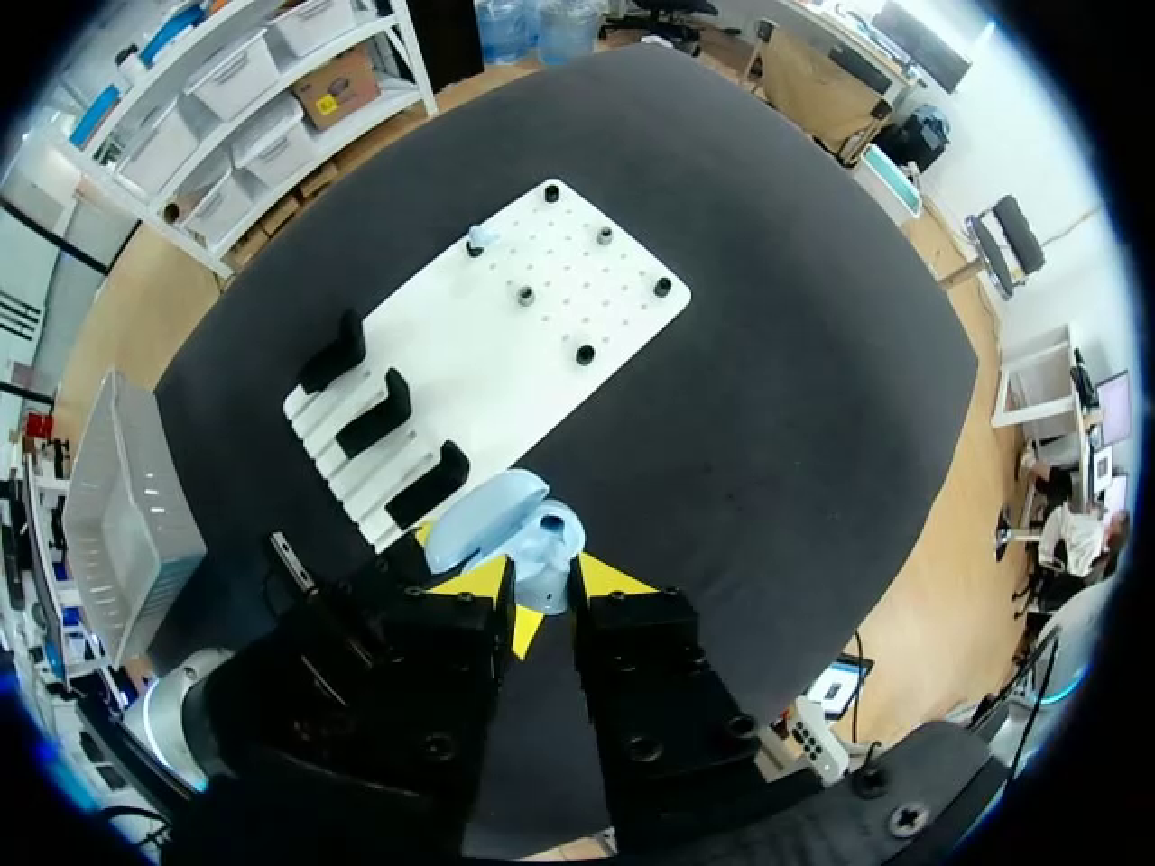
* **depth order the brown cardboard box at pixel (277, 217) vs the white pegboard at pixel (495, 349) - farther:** brown cardboard box
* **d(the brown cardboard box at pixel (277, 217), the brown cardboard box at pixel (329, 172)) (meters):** 0.289
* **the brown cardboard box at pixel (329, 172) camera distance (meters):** 1.123
